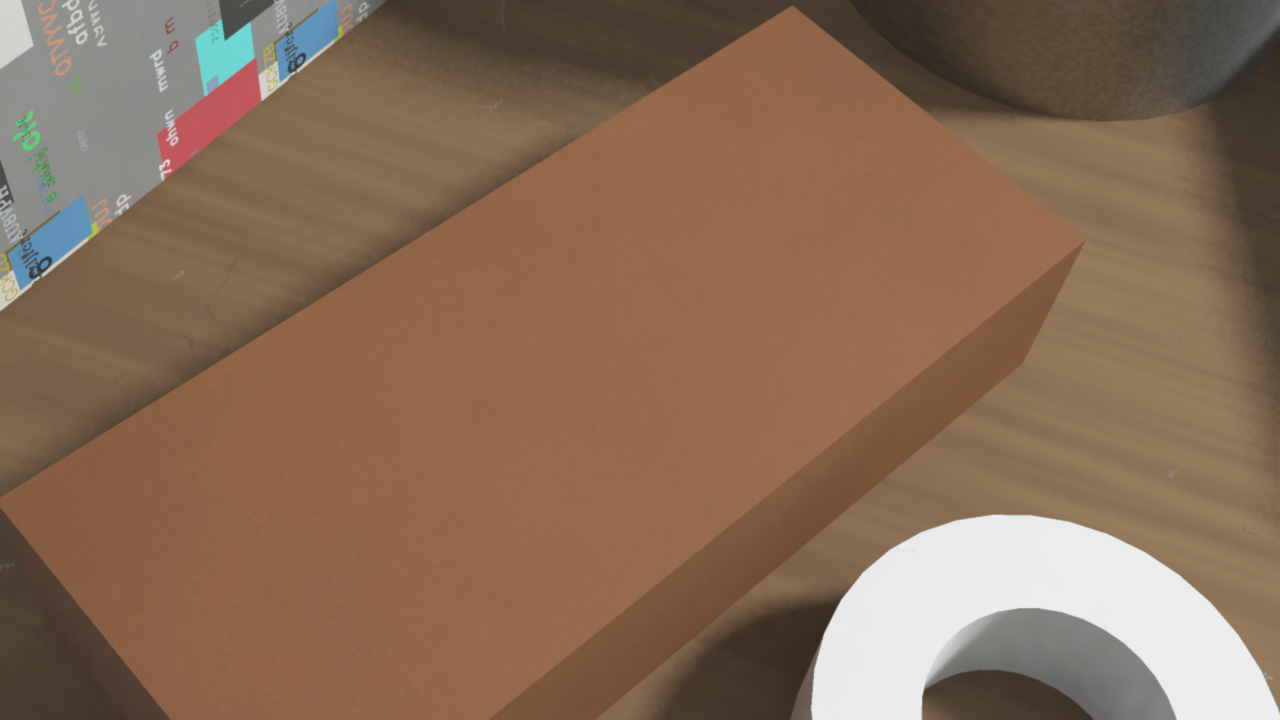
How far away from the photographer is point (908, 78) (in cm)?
28.7

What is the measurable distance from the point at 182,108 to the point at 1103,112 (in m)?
0.152

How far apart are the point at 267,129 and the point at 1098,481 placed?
14.0 centimetres

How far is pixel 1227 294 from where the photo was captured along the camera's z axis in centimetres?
26.7

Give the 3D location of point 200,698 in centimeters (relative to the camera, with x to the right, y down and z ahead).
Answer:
(-4.8, 3.7, 18.1)

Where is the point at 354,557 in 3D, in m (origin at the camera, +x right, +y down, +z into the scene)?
(-0.033, 0.023, 0.192)

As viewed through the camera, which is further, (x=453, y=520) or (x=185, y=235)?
(x=185, y=235)

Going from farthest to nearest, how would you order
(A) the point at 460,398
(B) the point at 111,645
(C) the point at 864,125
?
(C) the point at 864,125 → (A) the point at 460,398 → (B) the point at 111,645

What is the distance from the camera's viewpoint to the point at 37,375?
237 mm

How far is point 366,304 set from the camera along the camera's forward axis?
0.696ft

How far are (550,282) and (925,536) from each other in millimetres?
58

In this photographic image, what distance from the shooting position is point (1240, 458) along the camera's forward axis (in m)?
0.249

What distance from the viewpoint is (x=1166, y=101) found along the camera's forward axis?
0.934 ft

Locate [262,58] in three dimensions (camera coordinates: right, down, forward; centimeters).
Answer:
(-5.9, -4.7, 26.2)

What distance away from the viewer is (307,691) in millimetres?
182

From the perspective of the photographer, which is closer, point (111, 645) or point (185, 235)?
point (111, 645)

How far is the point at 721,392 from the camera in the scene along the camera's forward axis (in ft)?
0.689

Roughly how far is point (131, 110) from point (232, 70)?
2.1 cm

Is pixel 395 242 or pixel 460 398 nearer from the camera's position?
pixel 460 398

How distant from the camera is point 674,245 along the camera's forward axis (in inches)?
8.76

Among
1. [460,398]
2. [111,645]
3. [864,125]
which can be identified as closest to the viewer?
[111,645]

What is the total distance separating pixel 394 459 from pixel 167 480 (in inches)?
1.04

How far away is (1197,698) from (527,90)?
14.2 centimetres
